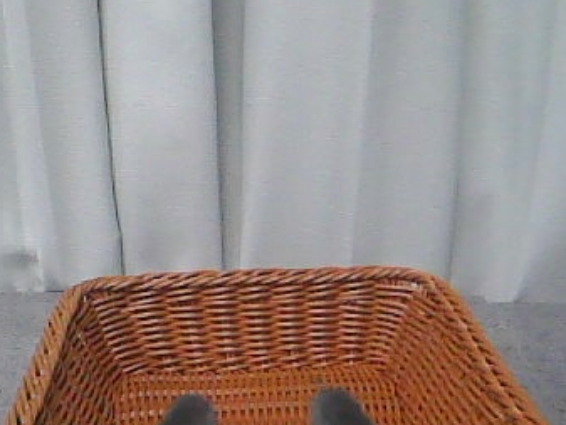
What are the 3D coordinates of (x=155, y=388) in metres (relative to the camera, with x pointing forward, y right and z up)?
(0.499, -0.078, -0.108)

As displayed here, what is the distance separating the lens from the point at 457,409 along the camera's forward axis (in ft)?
1.403

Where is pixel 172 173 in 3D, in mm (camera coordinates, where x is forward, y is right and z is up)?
(623, -84, 29)

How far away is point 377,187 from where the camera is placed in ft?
2.104

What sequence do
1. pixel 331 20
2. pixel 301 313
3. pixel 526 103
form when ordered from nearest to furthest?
1. pixel 301 313
2. pixel 331 20
3. pixel 526 103

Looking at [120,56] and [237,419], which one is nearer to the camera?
[237,419]

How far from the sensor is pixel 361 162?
631mm

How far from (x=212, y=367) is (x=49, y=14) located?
273 millimetres

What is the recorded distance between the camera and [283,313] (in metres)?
0.530

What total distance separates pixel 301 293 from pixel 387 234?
0.151 m

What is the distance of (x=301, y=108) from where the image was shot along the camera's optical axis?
615 millimetres

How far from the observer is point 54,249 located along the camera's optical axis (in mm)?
648

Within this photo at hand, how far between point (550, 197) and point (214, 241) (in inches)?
10.10

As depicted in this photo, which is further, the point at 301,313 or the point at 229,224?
the point at 229,224

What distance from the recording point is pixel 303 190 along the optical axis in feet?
2.099

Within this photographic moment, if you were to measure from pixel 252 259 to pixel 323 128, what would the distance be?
0.121 meters

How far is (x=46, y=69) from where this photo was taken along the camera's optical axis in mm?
598

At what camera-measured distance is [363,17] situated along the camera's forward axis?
0.593 m

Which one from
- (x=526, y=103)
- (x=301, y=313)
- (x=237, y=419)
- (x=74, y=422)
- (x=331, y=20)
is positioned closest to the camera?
(x=74, y=422)

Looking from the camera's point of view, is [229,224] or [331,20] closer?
[331,20]

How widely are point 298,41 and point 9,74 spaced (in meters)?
0.214

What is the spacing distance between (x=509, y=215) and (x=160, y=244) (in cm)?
27.6

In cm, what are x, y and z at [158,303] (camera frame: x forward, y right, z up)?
(52.1, -7.9, -5.8)
